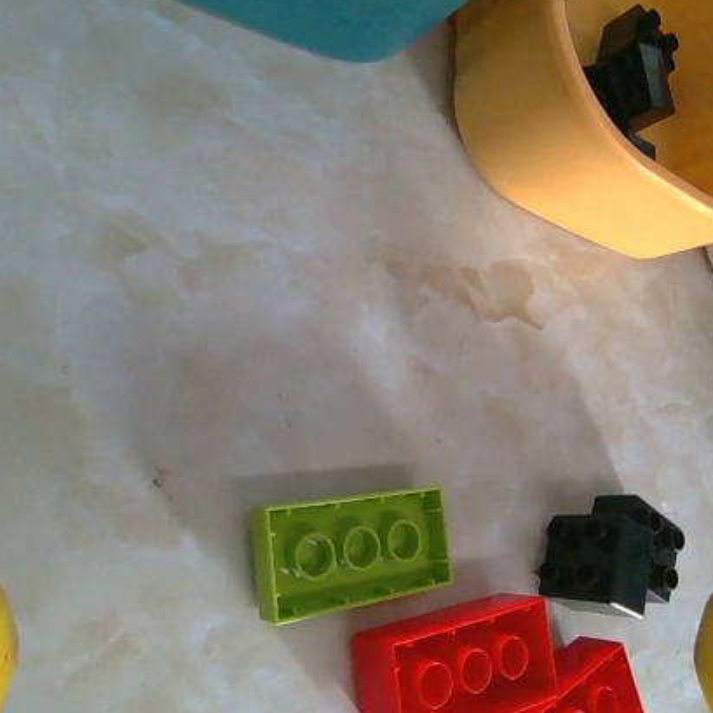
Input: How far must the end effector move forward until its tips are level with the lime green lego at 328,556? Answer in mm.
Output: 83 millimetres more.
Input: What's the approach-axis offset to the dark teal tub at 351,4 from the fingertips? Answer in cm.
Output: The dark teal tub at 351,4 is 16.4 centimetres ahead.
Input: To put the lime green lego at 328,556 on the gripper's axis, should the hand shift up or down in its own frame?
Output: Move down.
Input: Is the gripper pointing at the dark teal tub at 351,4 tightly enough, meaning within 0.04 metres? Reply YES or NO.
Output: NO
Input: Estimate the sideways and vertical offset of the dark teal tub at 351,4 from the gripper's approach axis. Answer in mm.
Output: Go 1 millimetre to the left and 81 millimetres up.
